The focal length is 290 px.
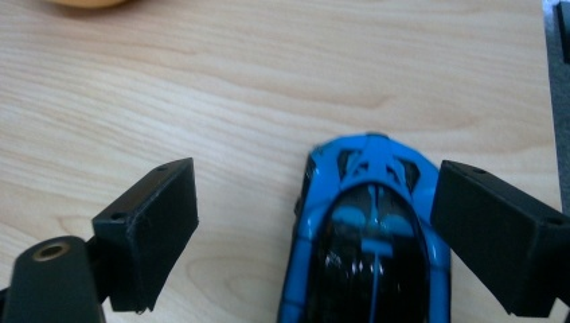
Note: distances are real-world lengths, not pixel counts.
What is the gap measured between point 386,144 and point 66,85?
208 millimetres

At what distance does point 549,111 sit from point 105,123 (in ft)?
0.875

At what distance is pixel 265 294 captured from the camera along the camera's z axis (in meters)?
0.134

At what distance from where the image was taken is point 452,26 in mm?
204

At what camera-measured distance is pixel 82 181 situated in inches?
6.41

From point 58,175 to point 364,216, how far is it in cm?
16.8

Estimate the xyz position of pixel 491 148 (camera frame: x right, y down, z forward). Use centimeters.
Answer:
(11.5, -0.7, 16.2)

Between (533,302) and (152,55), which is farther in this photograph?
(152,55)

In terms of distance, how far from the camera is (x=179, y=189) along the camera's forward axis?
0.282ft

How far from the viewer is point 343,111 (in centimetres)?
17.6

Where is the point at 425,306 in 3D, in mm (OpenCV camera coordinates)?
(52, 53, 107)

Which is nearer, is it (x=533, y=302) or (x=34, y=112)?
(x=533, y=302)

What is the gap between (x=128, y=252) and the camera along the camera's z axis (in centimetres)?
6.4

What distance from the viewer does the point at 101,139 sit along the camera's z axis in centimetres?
17.5

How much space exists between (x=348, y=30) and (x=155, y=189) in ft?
0.601

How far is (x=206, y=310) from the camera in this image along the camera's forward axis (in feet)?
0.433

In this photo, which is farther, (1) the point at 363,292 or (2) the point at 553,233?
(1) the point at 363,292

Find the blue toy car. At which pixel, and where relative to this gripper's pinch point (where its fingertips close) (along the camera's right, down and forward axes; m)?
[369,236], offset (0.024, 0.023, 0.002)
